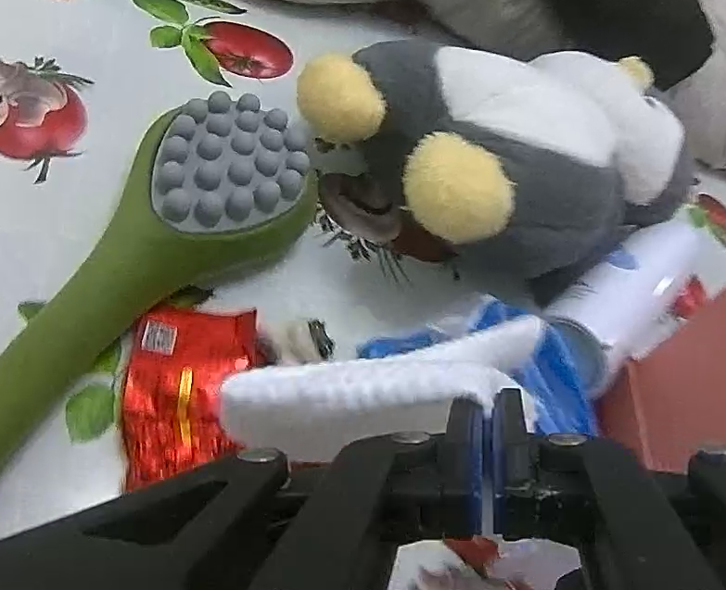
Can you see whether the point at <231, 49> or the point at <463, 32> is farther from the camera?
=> The point at <463, 32>.
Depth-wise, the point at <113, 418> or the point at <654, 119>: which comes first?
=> The point at <113, 418>.
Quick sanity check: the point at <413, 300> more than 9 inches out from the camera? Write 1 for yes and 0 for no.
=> 1
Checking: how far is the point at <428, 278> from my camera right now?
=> 16.6 inches.
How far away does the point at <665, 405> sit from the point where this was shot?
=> 14.5 inches.
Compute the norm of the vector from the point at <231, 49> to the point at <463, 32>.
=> 8.6 inches.
